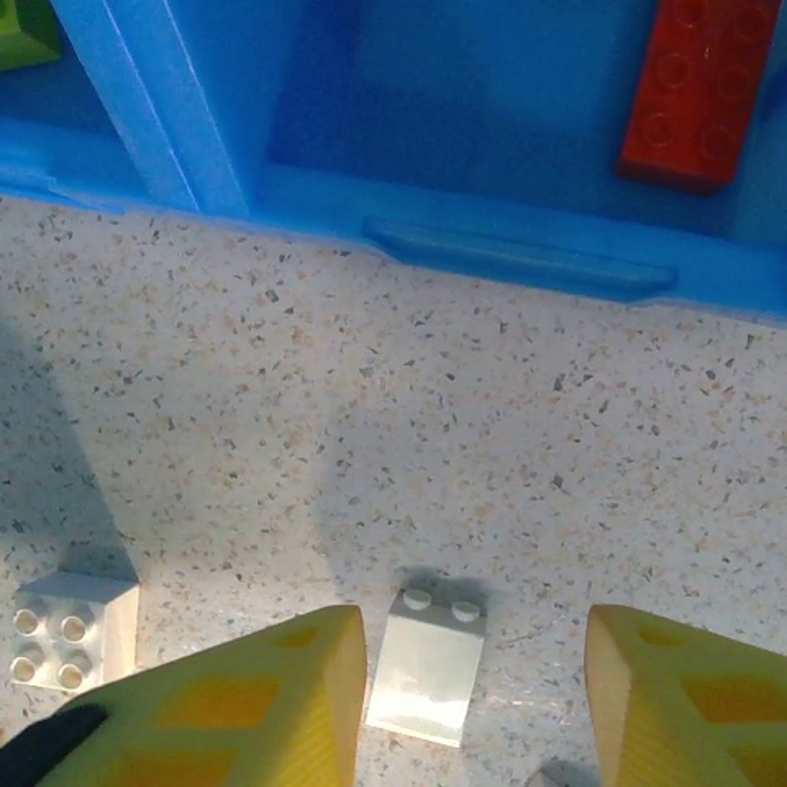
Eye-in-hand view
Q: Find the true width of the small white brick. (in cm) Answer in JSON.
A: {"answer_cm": 3.1}
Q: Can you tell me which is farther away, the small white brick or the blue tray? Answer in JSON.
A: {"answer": "small white brick"}
